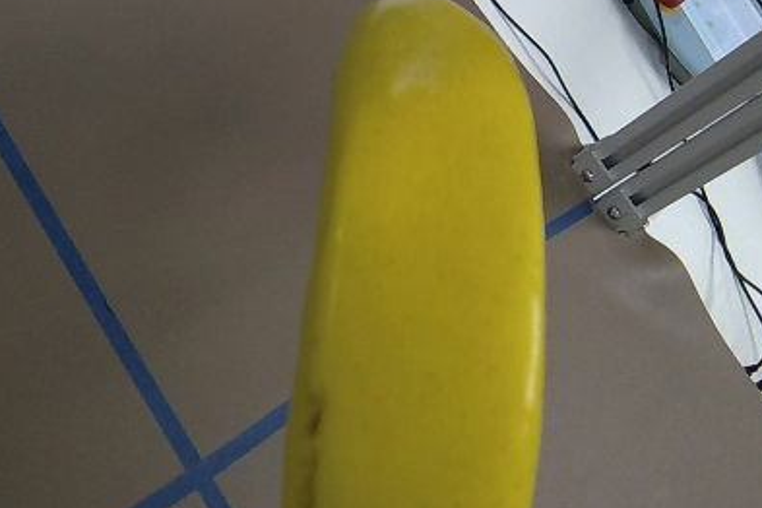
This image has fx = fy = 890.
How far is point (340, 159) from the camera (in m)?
0.130
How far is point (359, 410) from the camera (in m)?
0.113
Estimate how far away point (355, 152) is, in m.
0.128
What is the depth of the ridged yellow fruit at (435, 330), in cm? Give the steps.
True span ≈ 3.1 cm
Edges: (305, 317), (540, 342)
Span in pixels = √((540 - 305)² + (342 - 317)²) = 236 px
Distance from the camera = focal length · true span / span in pixels = 890 · 3.1 / 236 = 11.7 cm
